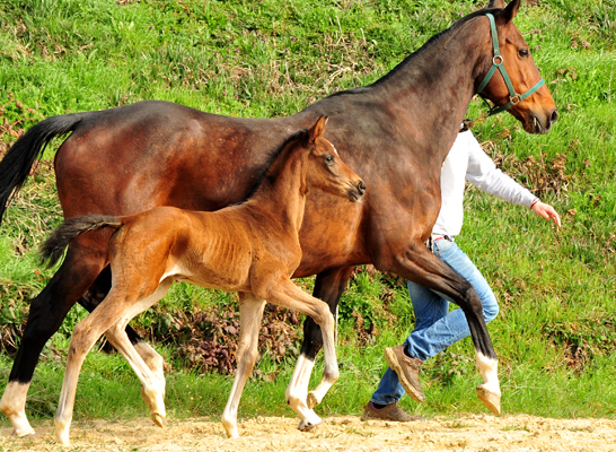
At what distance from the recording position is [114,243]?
9.27 m

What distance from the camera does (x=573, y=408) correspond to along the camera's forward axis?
43.2 feet

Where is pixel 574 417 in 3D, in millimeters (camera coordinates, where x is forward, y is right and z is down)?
(12849, 2103, 1507)

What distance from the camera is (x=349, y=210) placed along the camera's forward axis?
1088cm

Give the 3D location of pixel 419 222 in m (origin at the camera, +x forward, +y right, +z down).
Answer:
(11.01, 0.75, -0.03)

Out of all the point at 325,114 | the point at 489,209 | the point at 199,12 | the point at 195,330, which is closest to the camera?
the point at 325,114

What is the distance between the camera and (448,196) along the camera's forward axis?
11898 mm

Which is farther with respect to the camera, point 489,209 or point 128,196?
point 489,209

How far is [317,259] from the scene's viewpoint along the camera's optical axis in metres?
11.1

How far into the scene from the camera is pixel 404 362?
37.1ft

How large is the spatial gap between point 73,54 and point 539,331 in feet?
22.7

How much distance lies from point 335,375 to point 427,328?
1646 mm

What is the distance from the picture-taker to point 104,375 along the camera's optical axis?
13.2 metres

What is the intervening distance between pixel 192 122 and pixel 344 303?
5215 millimetres

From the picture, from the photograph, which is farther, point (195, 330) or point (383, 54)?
point (383, 54)

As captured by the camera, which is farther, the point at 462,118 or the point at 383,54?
the point at 383,54

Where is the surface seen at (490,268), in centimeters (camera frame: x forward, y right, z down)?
(1671, 187, 43)

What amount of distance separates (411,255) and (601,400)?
3.60 metres

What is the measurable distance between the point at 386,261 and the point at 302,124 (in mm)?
1184

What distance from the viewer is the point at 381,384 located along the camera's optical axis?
1199 centimetres

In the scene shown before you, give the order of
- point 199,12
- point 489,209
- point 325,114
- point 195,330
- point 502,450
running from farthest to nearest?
point 199,12, point 489,209, point 195,330, point 325,114, point 502,450

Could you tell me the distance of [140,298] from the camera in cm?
933

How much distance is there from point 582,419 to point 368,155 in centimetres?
278
